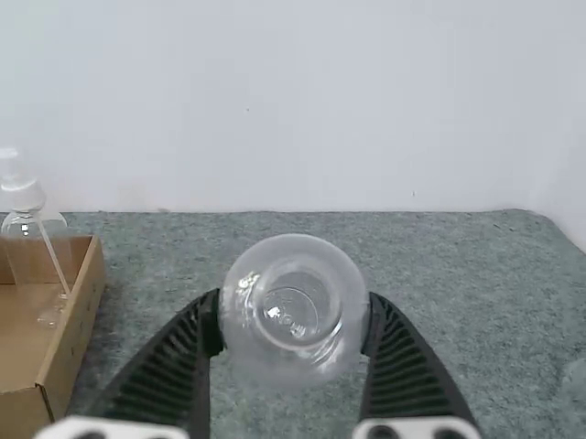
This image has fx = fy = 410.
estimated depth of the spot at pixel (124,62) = 43.0 cm
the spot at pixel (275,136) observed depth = 49.7 cm
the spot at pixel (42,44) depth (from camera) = 41.0 cm
